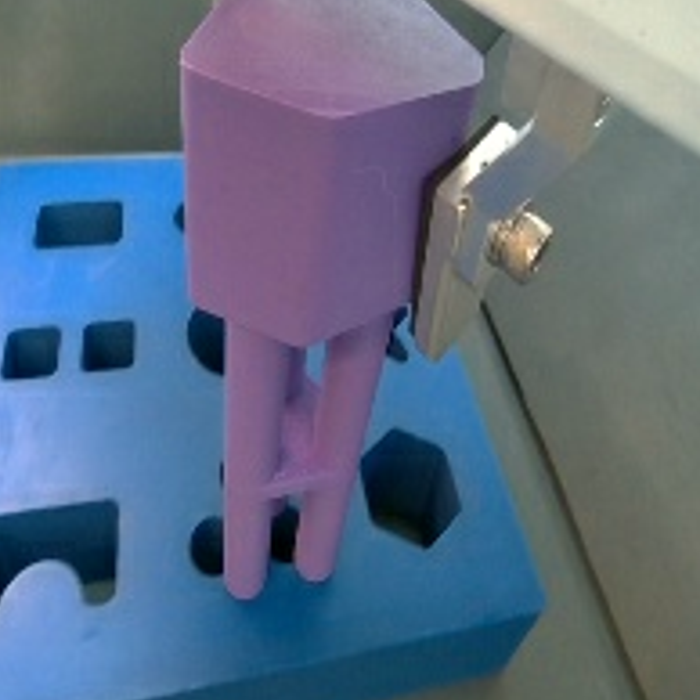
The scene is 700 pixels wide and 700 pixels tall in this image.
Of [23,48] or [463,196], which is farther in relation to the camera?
[23,48]

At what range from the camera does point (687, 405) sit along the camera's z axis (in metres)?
0.272

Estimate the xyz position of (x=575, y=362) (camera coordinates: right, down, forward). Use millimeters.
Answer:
(124, 5, 316)

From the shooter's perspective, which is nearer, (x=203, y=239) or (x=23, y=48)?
(x=203, y=239)

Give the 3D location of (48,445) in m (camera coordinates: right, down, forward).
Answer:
(-0.120, 0.029, 0.219)

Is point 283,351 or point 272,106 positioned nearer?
point 272,106

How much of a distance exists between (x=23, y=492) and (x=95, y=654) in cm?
5.8

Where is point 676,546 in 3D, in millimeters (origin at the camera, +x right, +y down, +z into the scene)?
(146, 66, 258)

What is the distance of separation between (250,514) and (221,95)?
0.339ft

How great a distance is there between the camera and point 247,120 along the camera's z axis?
0.100 meters

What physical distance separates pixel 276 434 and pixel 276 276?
2.02 inches

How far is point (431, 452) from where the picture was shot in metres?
0.252

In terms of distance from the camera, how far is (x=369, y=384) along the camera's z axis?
0.158 m

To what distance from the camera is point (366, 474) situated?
25.3 centimetres

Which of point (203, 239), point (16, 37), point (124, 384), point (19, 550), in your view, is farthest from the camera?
point (16, 37)

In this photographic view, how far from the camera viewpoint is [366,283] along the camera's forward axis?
0.123 metres

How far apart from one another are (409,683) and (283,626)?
0.066m

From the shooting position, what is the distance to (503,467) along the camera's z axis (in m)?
0.310

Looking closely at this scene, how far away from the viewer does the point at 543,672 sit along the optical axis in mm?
255

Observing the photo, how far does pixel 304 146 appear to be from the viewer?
0.100 metres

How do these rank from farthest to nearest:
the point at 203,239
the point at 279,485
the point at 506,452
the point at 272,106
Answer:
the point at 506,452 > the point at 279,485 > the point at 203,239 > the point at 272,106

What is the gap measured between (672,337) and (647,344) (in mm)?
12
